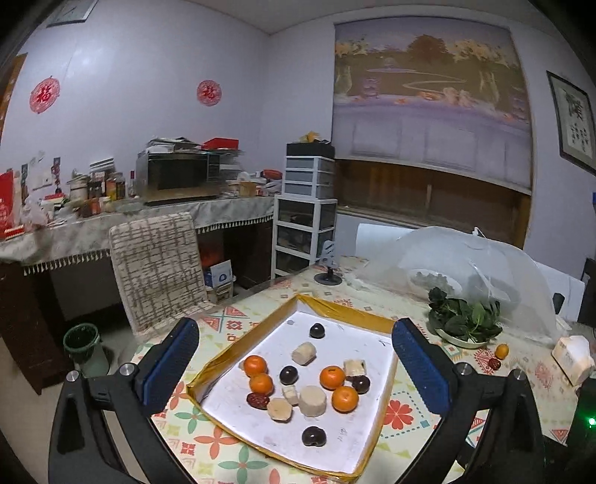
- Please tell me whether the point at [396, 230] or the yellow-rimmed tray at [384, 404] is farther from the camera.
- the point at [396, 230]
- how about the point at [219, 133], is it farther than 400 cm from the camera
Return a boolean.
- false
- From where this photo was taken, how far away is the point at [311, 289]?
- about 59.7 cm
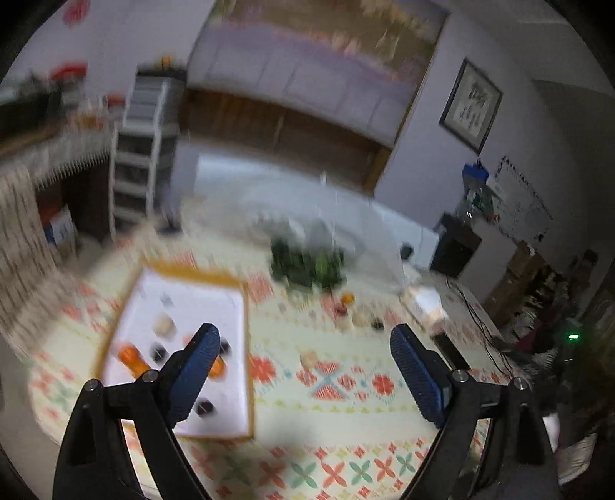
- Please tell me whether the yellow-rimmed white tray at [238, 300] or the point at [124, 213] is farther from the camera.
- the point at [124, 213]
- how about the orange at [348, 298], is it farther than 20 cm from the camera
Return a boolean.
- true
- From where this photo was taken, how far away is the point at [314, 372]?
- about 39.1 cm
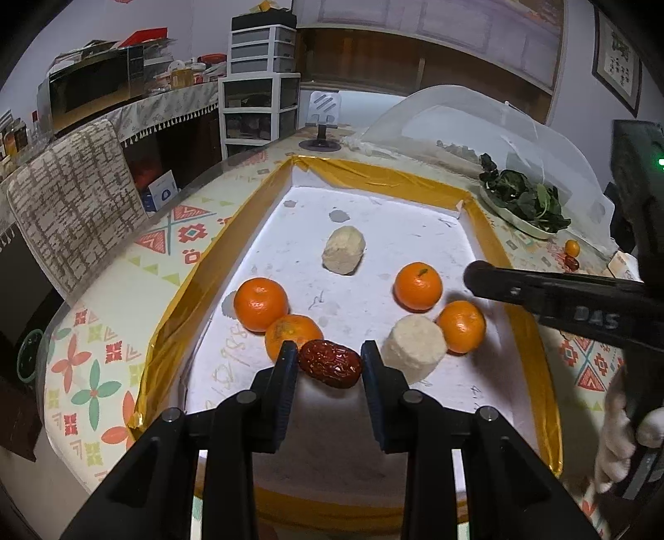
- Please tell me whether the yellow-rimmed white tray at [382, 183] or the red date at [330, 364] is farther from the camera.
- the yellow-rimmed white tray
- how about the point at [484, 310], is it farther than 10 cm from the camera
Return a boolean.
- true
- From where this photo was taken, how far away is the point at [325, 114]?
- about 39.2 cm
